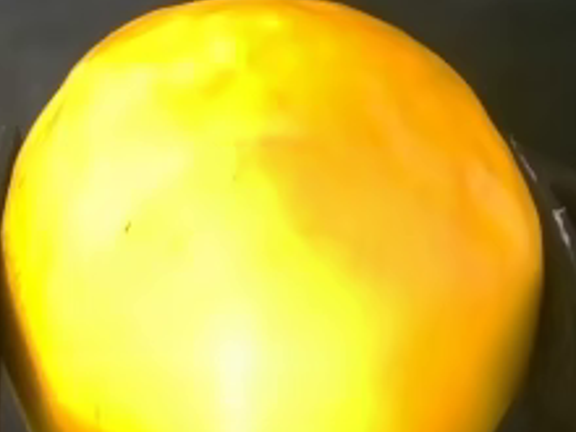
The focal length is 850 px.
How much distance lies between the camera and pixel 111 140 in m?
0.09

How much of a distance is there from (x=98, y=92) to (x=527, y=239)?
0.177 feet

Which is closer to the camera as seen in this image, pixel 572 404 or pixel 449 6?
pixel 572 404

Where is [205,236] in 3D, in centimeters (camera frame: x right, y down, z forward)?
(-0.9, 0.2, 8.6)

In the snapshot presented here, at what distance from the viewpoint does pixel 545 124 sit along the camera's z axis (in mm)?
178

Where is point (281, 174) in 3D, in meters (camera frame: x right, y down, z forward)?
(-0.001, -0.004, 0.089)

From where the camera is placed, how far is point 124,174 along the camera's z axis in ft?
0.30

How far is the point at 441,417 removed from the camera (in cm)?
9.3

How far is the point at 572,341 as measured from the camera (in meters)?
0.10

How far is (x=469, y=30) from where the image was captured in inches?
6.52

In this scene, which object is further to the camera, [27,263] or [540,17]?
[540,17]

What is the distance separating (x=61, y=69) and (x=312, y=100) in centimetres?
8.3

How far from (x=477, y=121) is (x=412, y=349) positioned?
0.105 feet

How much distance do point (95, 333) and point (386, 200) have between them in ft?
0.11

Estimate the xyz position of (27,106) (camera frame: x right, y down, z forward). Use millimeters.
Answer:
(-52, -22, 165)

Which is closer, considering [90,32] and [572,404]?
[572,404]

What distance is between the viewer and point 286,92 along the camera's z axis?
0.312ft

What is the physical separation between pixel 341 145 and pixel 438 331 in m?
0.02

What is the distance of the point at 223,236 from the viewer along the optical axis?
86mm

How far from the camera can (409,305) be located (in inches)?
3.51
